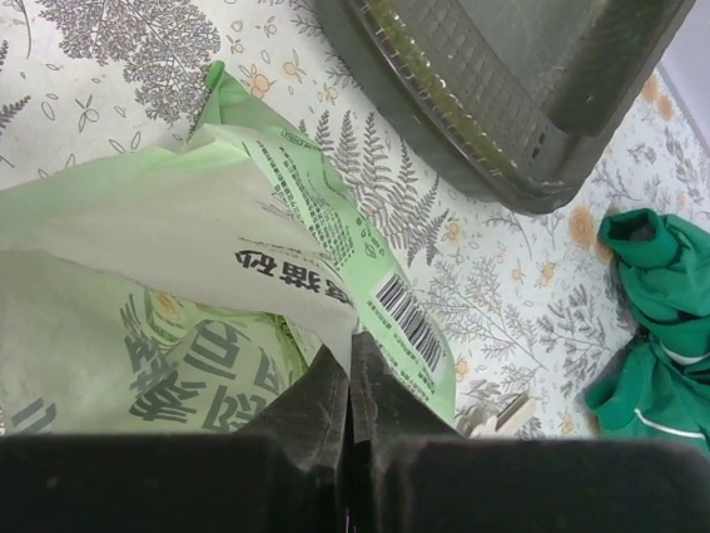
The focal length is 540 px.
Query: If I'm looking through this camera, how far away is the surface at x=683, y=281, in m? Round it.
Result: Approx. 0.48 metres
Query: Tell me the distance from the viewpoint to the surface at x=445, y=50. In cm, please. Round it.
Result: Approx. 33 centimetres
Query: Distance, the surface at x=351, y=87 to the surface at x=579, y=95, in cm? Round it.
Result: Approx. 21 centimetres
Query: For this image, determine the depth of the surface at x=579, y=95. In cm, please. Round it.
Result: Approx. 47 centimetres
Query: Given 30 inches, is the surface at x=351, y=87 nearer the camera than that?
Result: Yes
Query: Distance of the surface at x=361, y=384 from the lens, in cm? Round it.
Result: Approx. 10 centimetres
